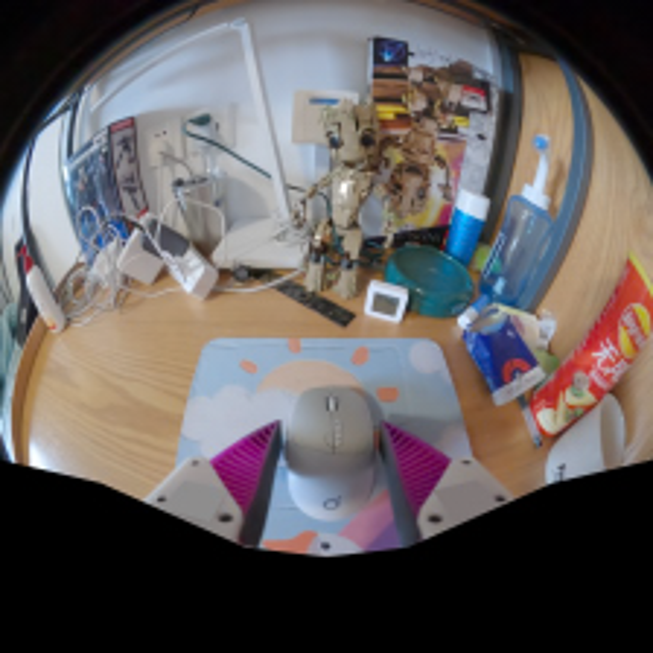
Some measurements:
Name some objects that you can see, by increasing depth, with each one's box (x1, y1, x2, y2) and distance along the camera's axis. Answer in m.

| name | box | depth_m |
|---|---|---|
| blue snack packet | [464, 315, 545, 405] | 0.217 |
| blue mouse pad | [178, 338, 472, 554] | 0.227 |
| blue plastic bottle | [478, 134, 554, 309] | 0.232 |
| white digital thermometer | [364, 280, 408, 324] | 0.274 |
| blue plastic bottle | [446, 189, 490, 265] | 0.276 |
| white power adapter | [117, 230, 163, 286] | 0.286 |
| teal round container | [385, 245, 475, 318] | 0.296 |
| white power adapter | [140, 216, 219, 300] | 0.299 |
| white desk lamp | [90, 17, 303, 268] | 0.354 |

